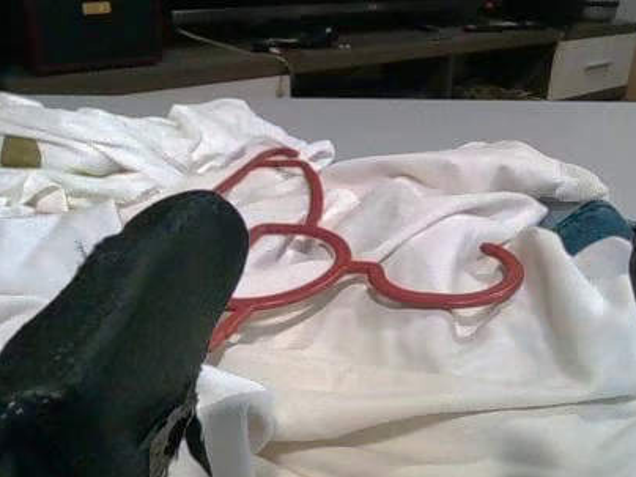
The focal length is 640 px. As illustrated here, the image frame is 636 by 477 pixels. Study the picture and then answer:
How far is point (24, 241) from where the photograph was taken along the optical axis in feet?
0.792

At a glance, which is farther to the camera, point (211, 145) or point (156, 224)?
point (211, 145)

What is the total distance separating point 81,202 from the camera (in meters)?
0.398

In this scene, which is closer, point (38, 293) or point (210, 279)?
point (210, 279)

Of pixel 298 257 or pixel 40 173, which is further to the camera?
pixel 40 173

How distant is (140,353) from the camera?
0.241ft

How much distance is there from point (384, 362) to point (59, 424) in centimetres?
20.1

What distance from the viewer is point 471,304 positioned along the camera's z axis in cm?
26.9

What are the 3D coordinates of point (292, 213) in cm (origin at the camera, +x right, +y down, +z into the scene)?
(-1.5, -1.6, 39.0)

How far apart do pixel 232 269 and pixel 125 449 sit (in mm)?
37

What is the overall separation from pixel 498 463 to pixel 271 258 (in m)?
0.169

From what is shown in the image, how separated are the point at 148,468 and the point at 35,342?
0.021 m

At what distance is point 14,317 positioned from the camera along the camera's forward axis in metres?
0.222

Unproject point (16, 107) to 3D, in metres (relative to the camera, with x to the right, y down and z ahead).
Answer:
(-0.212, -0.093, 0.464)

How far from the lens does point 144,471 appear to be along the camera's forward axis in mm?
78

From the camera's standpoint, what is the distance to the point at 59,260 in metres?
0.236

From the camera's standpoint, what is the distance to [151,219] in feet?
0.287

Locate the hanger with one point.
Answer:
[343, 269]
